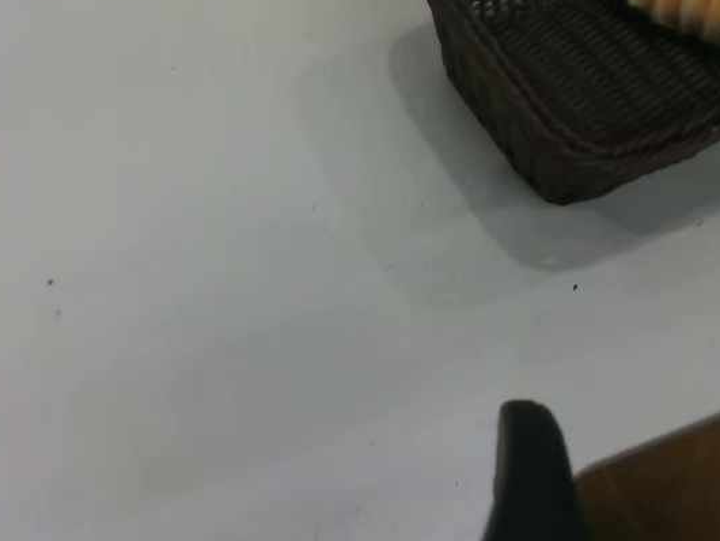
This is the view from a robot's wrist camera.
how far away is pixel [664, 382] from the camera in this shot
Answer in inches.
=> Roughly 17.5 in.
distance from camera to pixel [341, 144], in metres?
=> Depth: 0.517 m.
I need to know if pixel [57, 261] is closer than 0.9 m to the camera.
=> Yes
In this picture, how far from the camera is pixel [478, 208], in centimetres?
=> Pixel [478, 208] sits about 49.4 cm away.
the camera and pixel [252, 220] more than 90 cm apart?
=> No
